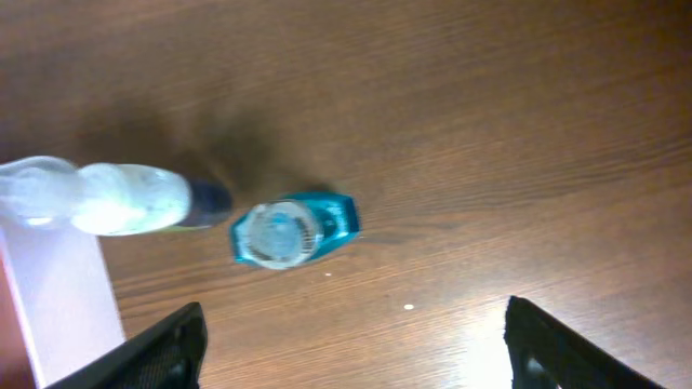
Question: What is the depth value of pixel (391, 119)? Roughly is fine. Tell me briefly.
Answer: About 0.33 metres from the camera.

Question: What is the depth value of pixel (364, 109)? Roughly is fine. Tell me briefly.
Answer: About 0.33 metres from the camera.

Question: What is the depth value of pixel (57, 348)? Roughly is fine. Tell me briefly.
Answer: About 0.24 metres from the camera.

